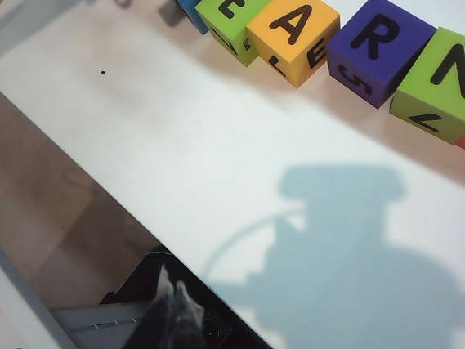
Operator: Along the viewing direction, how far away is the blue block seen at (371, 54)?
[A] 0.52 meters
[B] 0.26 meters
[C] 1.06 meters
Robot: B
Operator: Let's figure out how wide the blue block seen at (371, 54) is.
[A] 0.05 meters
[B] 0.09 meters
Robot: A
